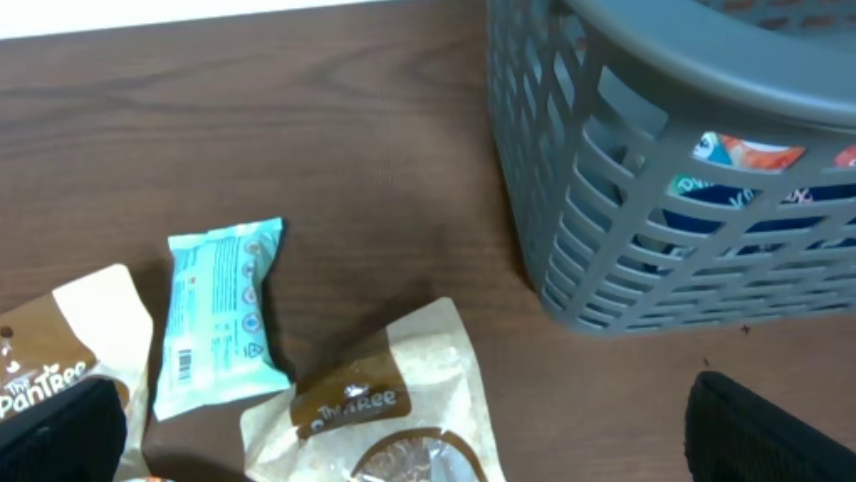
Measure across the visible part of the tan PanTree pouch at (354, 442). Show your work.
Real size: about 14.2 cm
Opposite edges: (247, 472), (487, 406)
Apparent size = sqrt((487 - 247)^2 + (472 - 406)^2) = 249 px
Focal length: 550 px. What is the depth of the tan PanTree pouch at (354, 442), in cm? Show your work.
Depth = focal length * real size / apparent size = 550 * 14.2 / 249 = 31.4 cm
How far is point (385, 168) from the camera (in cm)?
44.6
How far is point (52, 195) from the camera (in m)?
0.454
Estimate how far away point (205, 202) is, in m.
0.440
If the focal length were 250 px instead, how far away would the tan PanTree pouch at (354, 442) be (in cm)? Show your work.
Depth = focal length * real size / apparent size = 250 * 14.2 / 249 = 14.3 cm
